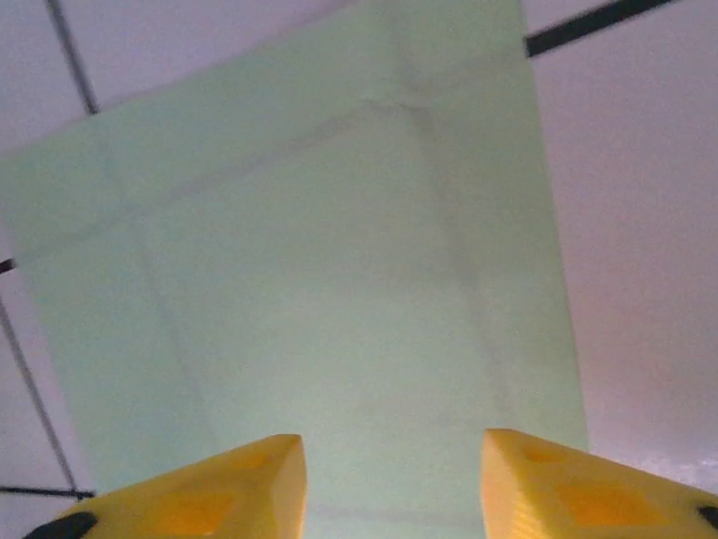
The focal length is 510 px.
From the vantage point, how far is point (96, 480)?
211 millimetres

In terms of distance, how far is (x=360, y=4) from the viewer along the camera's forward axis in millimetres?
105

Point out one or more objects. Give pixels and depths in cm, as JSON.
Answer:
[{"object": "paper", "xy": [329, 279], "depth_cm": 12.6}]

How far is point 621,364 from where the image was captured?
0.319 feet

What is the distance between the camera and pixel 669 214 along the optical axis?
0.284 ft

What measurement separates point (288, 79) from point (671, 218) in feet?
0.278

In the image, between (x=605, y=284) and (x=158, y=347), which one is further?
(x=158, y=347)

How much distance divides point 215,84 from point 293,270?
50mm

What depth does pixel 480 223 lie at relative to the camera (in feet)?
0.341

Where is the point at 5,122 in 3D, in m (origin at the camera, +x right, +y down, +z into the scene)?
(-0.120, -0.050, 0.177)

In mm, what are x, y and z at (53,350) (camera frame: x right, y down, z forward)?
(-118, 31, 201)

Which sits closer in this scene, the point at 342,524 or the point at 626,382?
the point at 626,382

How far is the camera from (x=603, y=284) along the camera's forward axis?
95 mm

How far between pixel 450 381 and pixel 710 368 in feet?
0.169

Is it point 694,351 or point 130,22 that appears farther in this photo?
point 130,22

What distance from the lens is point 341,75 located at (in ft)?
0.364

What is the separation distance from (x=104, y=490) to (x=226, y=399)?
0.314 feet

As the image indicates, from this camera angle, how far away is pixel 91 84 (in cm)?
15.1
